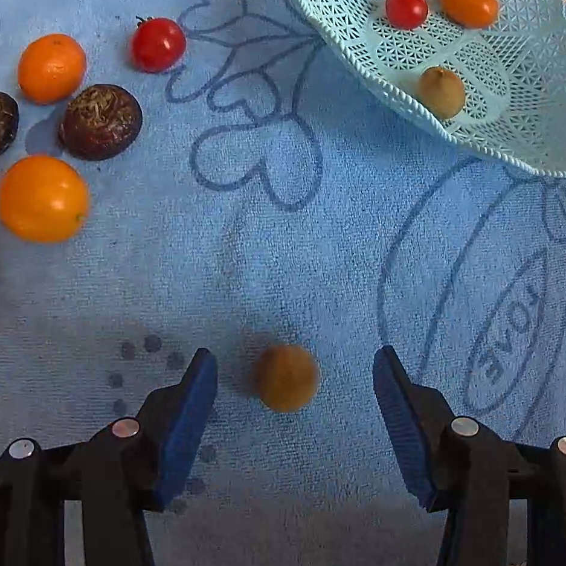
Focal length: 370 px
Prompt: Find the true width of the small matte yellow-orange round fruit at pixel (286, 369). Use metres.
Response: 0.024 m

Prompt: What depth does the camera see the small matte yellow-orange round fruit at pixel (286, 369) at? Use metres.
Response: 0.134 m

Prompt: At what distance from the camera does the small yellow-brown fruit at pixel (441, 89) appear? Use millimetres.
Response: 164 mm

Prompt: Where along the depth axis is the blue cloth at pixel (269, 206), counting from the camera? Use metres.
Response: 0.160 m

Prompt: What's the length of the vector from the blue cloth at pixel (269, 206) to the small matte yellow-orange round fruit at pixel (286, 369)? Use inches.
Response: 2.7 in

